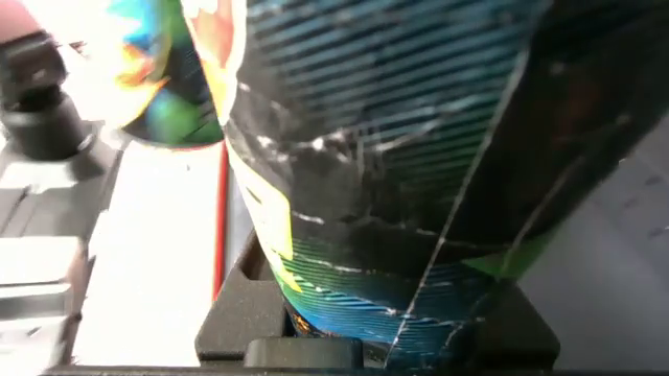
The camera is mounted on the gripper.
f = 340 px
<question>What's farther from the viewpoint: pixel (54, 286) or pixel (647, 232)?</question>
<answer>pixel (54, 286)</answer>
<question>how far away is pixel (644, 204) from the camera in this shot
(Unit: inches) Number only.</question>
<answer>9.9</answer>
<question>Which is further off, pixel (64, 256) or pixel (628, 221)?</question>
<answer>pixel (64, 256)</answer>
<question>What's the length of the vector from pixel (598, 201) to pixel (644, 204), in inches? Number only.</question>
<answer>1.4</answer>
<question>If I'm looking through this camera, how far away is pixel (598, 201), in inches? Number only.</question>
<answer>11.3</answer>
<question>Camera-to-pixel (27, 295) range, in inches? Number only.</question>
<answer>12.9</answer>
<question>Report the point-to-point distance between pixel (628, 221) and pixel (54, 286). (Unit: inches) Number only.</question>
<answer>20.3</answer>
